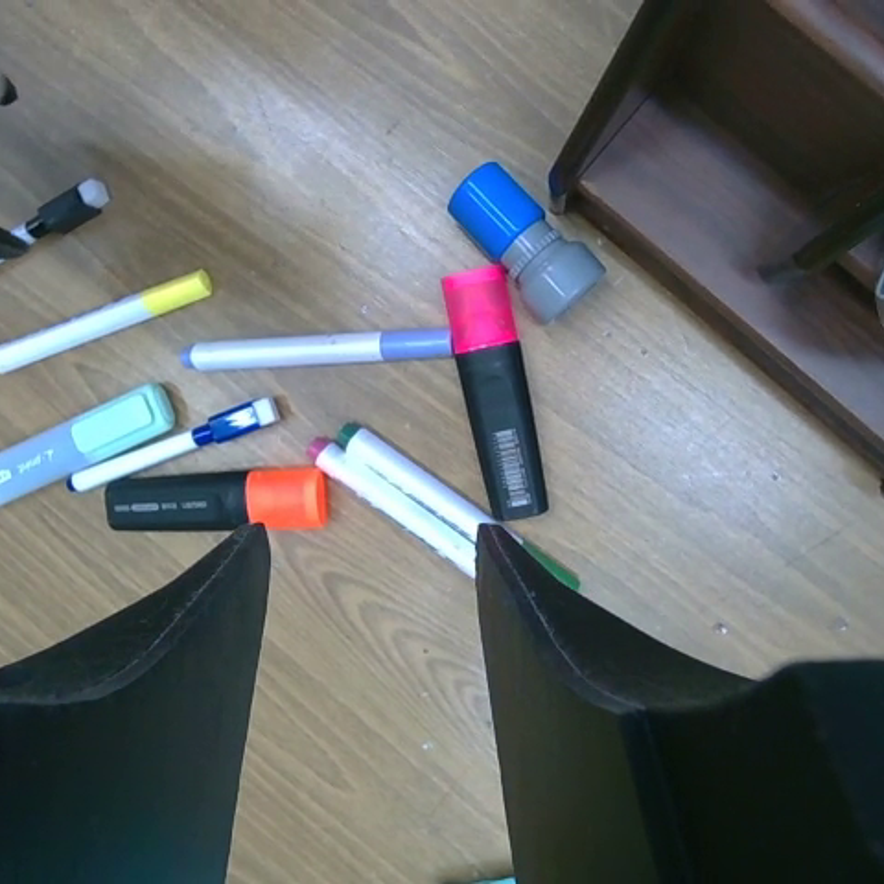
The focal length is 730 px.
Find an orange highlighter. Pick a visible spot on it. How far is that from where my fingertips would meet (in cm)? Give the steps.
Where the fingertips would meet: pixel (369, 541), depth ≈ 14.9 cm
Orange highlighter: pixel (277, 498), depth ≈ 31.8 cm
Forward = object depth − fingertip depth = 31.8 − 14.9 = 16.9 cm
Right of the fingertips ≈ -4.7 cm
Down from the fingertips ≈ 0.3 cm
Distance = √(forward² + right² + down²) = √(16.9² + (-4.7)² + 0.3²) = 17.5 cm
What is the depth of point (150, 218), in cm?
33.3
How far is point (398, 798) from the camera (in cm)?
33.9
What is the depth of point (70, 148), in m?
0.34
